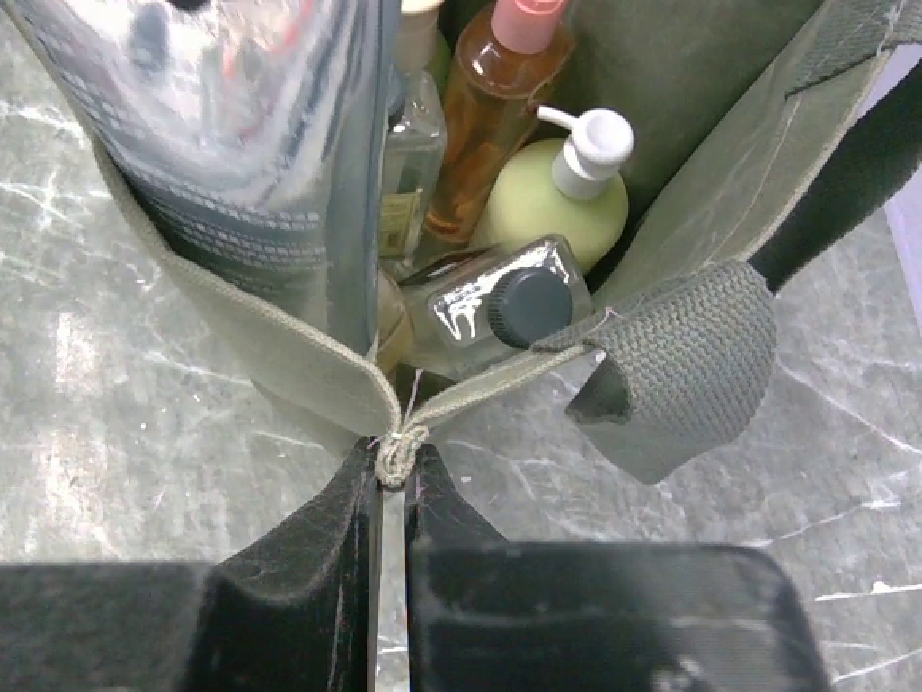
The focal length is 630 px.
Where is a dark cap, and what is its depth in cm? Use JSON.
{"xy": [528, 301], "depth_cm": 26.4}
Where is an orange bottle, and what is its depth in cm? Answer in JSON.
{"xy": [514, 48], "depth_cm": 29.1}
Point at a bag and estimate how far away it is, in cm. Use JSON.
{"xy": [757, 166], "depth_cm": 17.7}
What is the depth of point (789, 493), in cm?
44.4
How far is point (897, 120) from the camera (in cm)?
16.1
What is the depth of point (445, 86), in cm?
33.0
